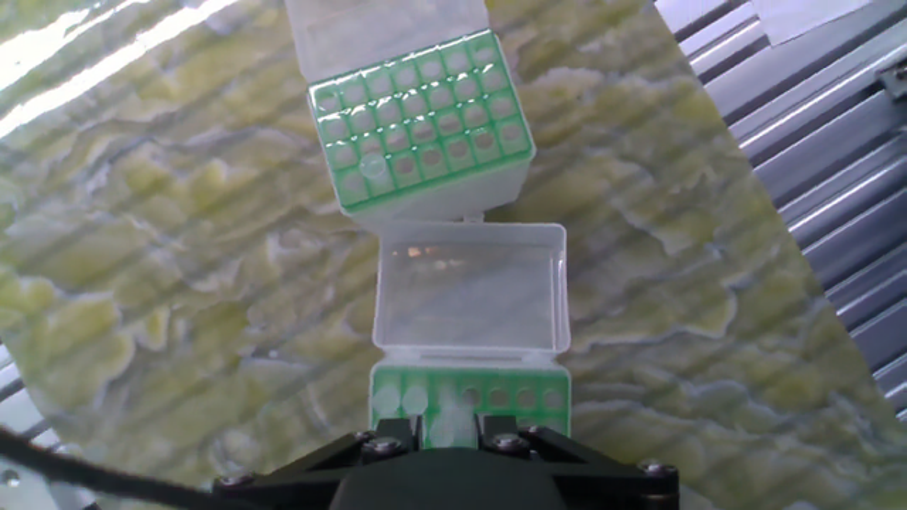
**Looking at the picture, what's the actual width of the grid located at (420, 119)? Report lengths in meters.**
~0.084 meters

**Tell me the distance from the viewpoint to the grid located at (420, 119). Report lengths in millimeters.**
~394 millimeters

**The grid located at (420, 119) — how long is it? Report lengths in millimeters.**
~122 millimeters

